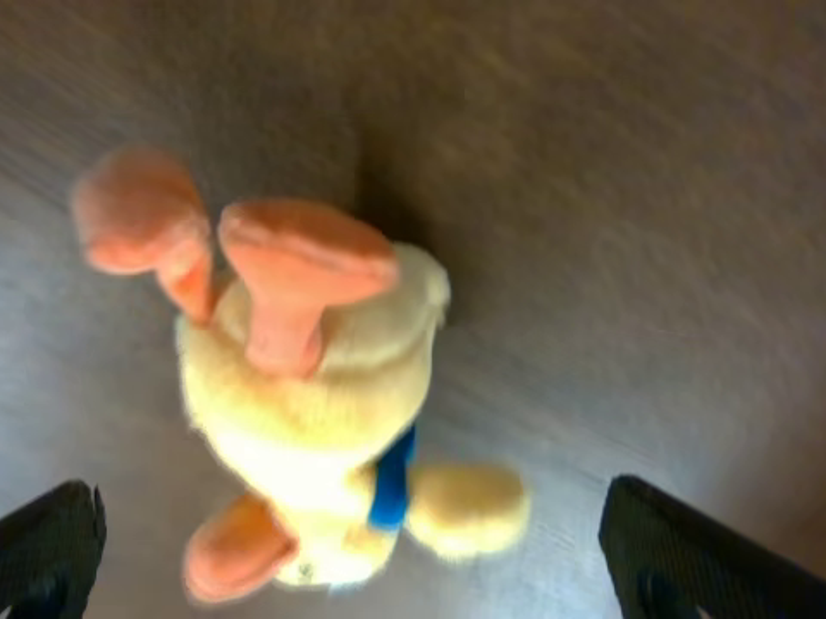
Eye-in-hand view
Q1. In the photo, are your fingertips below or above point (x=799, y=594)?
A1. The fingertips appear above point (x=799, y=594) in the photo.

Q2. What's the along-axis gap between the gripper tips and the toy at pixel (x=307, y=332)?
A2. Around 0.034 meters forward.

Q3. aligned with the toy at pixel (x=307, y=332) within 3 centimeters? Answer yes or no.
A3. yes

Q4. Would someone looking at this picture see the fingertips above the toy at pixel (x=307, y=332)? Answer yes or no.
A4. No.

